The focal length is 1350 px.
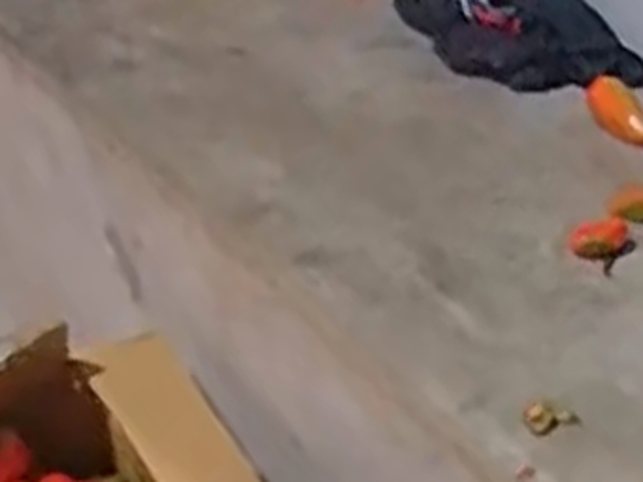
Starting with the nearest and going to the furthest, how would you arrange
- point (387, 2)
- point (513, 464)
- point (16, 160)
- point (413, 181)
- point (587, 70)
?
1. point (513, 464)
2. point (413, 181)
3. point (587, 70)
4. point (387, 2)
5. point (16, 160)

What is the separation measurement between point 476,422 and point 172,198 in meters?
0.367

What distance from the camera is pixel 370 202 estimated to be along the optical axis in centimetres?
103.1

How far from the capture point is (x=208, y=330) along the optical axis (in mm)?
1133

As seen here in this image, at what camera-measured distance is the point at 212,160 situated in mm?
1081

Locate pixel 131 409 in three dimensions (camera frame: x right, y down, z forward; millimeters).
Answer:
(-150, 133, 1064)

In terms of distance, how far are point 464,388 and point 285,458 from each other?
0.250m

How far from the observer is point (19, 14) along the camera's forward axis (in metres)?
1.479

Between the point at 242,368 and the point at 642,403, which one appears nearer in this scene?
the point at 642,403

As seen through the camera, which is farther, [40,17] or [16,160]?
[16,160]

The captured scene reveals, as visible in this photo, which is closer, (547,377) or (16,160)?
(547,377)

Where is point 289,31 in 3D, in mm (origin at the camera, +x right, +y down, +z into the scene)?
(-35, -229, 1474)

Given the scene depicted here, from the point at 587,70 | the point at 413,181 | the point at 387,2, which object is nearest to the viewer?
the point at 413,181

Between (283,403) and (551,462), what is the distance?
29.7 cm

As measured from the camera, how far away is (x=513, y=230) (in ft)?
3.312

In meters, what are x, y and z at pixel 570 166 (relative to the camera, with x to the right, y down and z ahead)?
(0.199, -0.060, 1.083)

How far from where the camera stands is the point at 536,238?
39.58 inches

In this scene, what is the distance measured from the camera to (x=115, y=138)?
114.7 cm

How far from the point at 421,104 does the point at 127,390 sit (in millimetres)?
386

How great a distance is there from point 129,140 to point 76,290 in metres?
0.749

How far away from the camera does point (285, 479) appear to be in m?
1.076

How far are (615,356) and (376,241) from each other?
0.213m

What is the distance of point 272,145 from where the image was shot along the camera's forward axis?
1.133 metres
